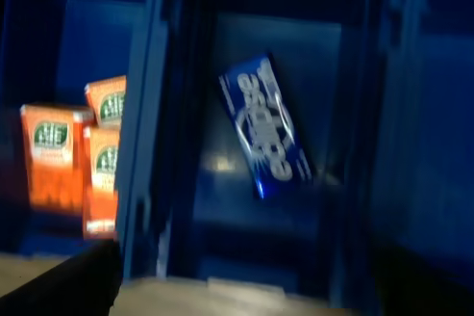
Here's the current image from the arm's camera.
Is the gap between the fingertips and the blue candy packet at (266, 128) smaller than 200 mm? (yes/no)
yes
